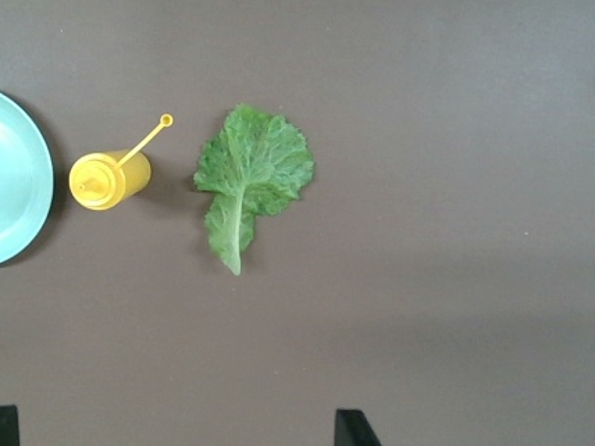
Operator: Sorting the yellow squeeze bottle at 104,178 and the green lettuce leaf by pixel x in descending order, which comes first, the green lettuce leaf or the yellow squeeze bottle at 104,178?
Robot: the green lettuce leaf
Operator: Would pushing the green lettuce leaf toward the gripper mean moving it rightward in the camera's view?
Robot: no
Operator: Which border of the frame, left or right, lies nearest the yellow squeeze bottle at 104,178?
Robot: left
